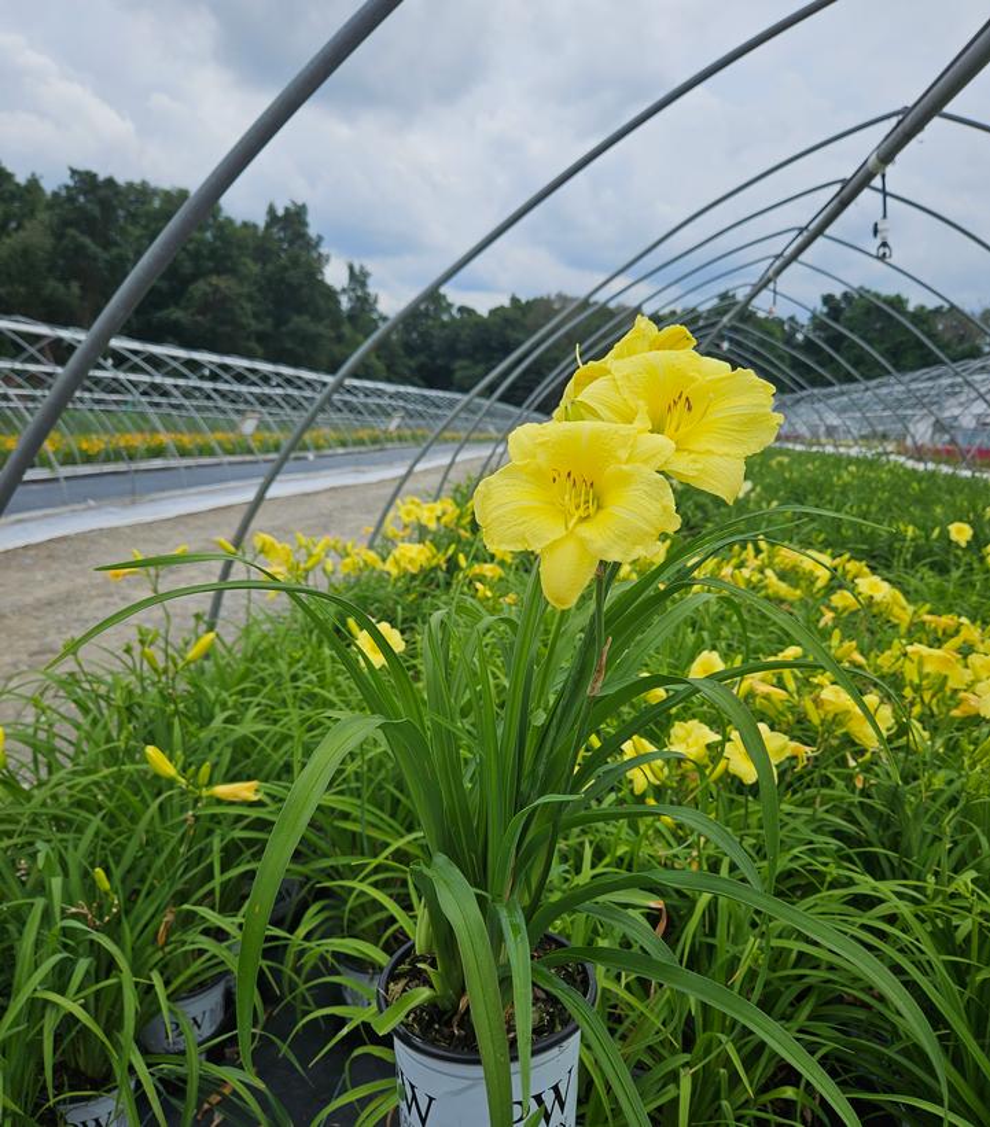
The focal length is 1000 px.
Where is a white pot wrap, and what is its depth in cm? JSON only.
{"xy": [467, 1087], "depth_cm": 114.6}
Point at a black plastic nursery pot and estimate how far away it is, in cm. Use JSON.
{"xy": [195, 1013], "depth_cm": 169.8}
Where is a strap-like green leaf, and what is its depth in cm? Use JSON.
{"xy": [283, 854], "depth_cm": 93.2}
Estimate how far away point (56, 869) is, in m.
1.574
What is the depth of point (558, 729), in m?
1.198
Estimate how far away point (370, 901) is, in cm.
188.4
